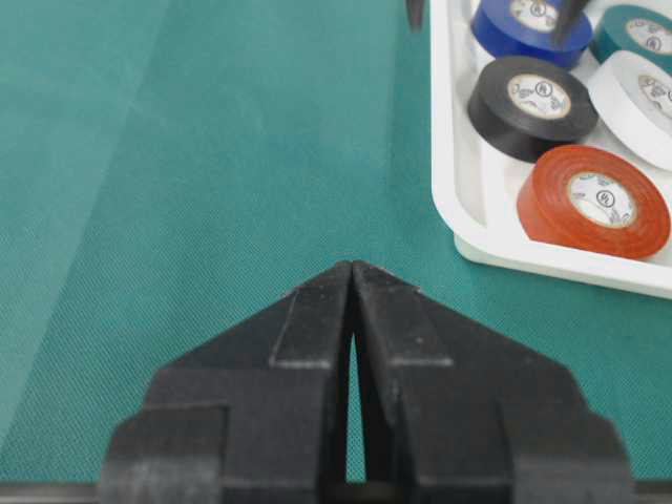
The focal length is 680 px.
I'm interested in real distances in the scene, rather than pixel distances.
| point (x=58, y=129) to point (x=390, y=155) dist | 16.2 cm. |
| camera range to the blue tape seen at (x=520, y=20) | 38.9 cm. |
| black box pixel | Not visible. |
| the white tape camera distance | 34.5 cm. |
| depth reading for the black tape | 35.4 cm. |
| red tape position in the image | (x=593, y=201) |
